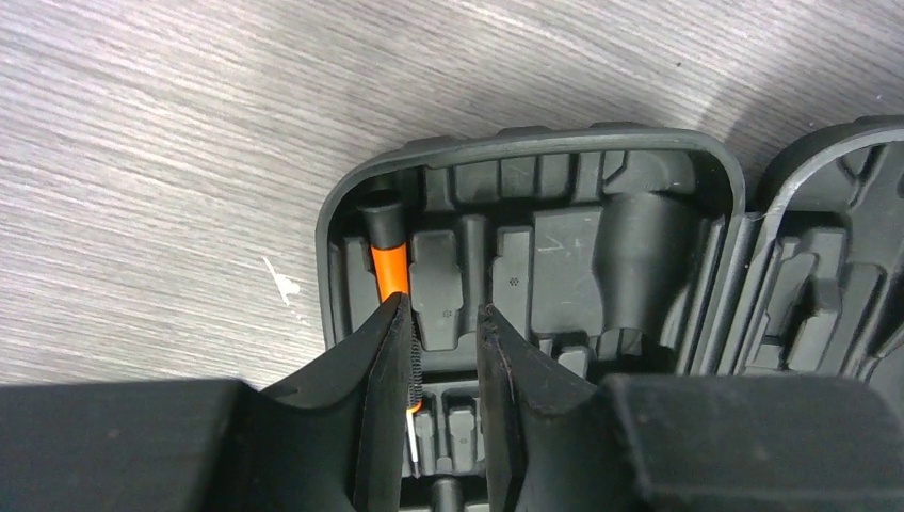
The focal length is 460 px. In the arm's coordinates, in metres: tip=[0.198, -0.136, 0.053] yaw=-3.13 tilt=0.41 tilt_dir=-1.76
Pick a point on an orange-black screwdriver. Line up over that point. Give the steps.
Orange-black screwdriver: pixel (389, 268)
Spot straight below the gripper: (438, 284)
Error right in the picture: about -0.016 m
Error up in the picture: about 0.008 m
Picture right, in the arm's axes = (cos(yaw), sin(yaw)) = (cos(-3.13), sin(-3.13)) = (-1.000, -0.012)
Picture up, in the arm's axes = (-sin(yaw), cos(yaw)) = (0.012, -1.000)
Move = error right * picture right + error up * picture up = -0.016 * (-1.000, -0.012) + 0.008 * (0.012, -1.000) = (0.016, -0.008) m
Goal = tip + move = (0.198, -0.136) + (0.016, -0.008) = (0.214, -0.144) m
Length of the move = sqrt(0.016^2 + (-0.008)^2) = 0.018 m
Lined up to begin with (within 0.02 m)? 0.018 < 0.02, so yes
